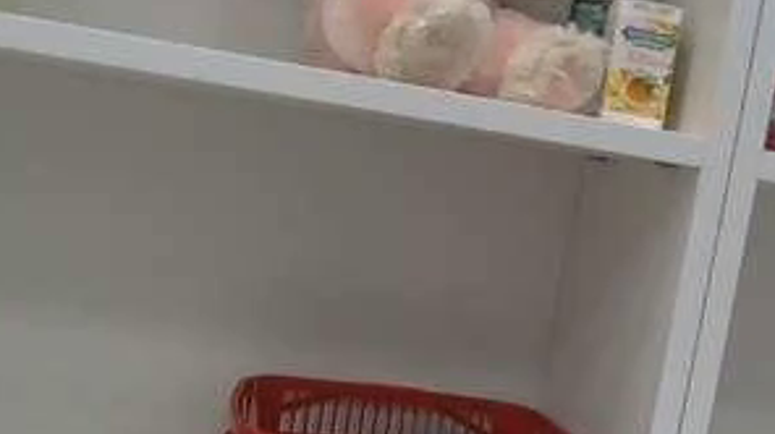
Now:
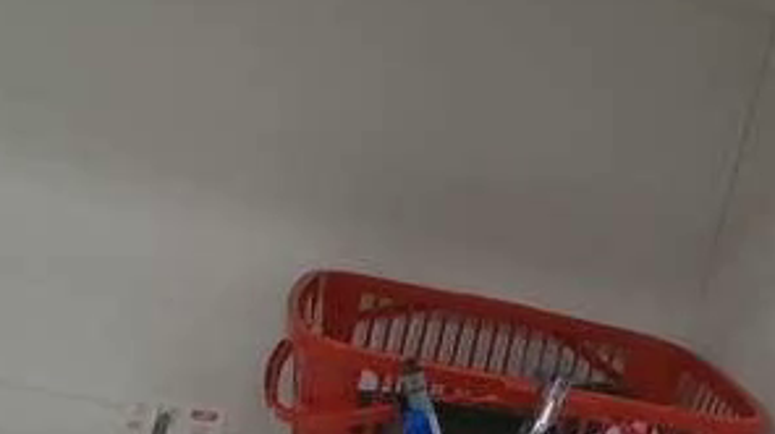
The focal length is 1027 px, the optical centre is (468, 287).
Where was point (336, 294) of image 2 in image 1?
[265, 393]
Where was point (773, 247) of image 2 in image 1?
[588, 332]
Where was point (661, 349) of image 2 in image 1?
[519, 412]
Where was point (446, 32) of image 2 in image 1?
[334, 188]
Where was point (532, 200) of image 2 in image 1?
[411, 307]
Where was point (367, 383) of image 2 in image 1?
out of view
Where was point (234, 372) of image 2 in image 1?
out of view
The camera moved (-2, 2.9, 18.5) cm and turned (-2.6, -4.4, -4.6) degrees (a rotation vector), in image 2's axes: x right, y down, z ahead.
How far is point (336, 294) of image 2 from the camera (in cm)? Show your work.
Same point in image 1: (265, 393)
Lens distortion: small
With the camera's turn undone = (265, 393) rotated by (2.6, 4.4, 4.6) degrees = (341, 332)
Parallax in y = 332 - 294 = 38 px
Pixels from centre = 332 - 287 = 45 px
Depth = (focal length * move down - pixels from centre * move ahead) / parallax = (1027 * 2.9 - 45 * 18.5) / 38 = (2978.3 - 832.5) / 38 = 2145.8 / 38 = 56.5 cm
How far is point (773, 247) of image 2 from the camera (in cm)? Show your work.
Same point in image 1: (588, 332)
Lens distortion: small
With the camera's turn undone = (588, 332) rotated by (2.6, 4.4, 4.6) degrees = (666, 298)
Parallax in x = 666 - 773 = -107 px
Pixels from centre = 666 - 468 = 198 px
Depth = (focal length * move right - pixels from centre * move ahead) / parallax = (1027 * (-2) - 198 * 18.5) / (-107) = (-2054 - 3663) / (-107) = -5717 / (-107) = 53.4 cm
